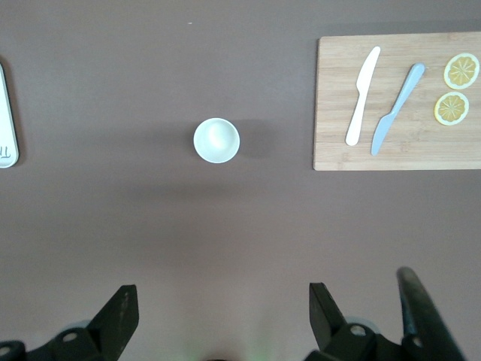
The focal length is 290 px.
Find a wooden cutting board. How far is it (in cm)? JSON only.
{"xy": [418, 143], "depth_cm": 53.8}
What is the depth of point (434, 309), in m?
0.127
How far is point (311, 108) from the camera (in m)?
0.541
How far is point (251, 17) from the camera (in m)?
0.507
